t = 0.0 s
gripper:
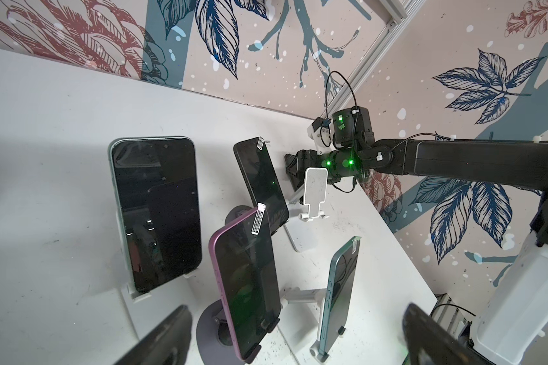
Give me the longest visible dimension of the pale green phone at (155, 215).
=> 0.142 metres end to end.
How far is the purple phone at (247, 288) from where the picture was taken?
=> Around 0.222 metres.
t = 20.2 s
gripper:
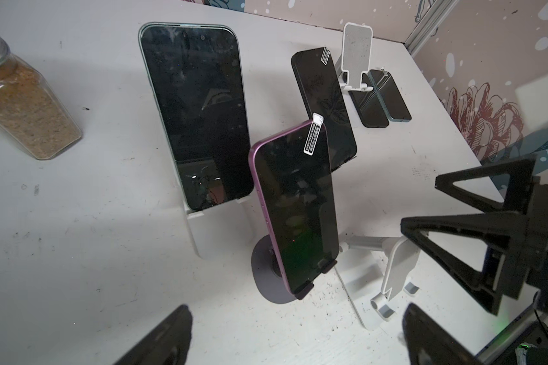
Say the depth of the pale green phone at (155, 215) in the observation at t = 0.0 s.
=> Approximately 0.212 metres.
